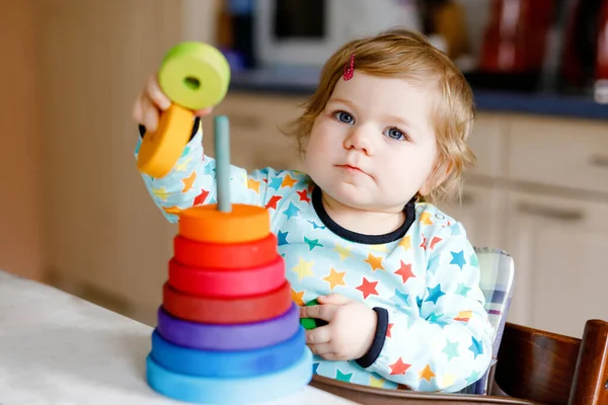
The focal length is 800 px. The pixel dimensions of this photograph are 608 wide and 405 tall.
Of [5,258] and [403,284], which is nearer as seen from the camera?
[403,284]

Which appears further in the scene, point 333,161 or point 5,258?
point 5,258

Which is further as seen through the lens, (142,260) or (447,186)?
(142,260)

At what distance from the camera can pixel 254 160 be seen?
2719 millimetres

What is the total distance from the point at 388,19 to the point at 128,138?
3.58 feet

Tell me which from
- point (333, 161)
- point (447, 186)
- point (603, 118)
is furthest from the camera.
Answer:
point (603, 118)

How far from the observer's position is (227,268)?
59 cm

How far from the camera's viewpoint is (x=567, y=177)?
2.03m

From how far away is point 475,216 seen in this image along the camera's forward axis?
2.21m

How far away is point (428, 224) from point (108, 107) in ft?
7.76

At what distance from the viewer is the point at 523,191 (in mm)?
2107

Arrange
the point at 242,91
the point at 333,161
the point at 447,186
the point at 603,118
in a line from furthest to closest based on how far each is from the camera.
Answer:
the point at 242,91 > the point at 603,118 > the point at 447,186 > the point at 333,161

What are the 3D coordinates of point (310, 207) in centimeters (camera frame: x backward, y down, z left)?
(-105, 1, -1)

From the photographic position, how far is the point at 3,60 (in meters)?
3.33

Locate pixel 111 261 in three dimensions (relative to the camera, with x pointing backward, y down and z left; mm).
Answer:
(-3309, 245, 793)

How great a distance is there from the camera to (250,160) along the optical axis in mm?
2734

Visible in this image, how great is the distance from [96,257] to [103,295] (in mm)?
175

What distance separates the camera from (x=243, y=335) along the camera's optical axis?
0.59 metres

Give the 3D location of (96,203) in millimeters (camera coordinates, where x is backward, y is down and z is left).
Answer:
(-3307, 2, 855)

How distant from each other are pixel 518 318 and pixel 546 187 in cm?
37

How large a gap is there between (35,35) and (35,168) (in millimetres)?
572

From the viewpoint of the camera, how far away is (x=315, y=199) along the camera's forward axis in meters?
1.05

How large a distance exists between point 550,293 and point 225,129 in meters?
1.69
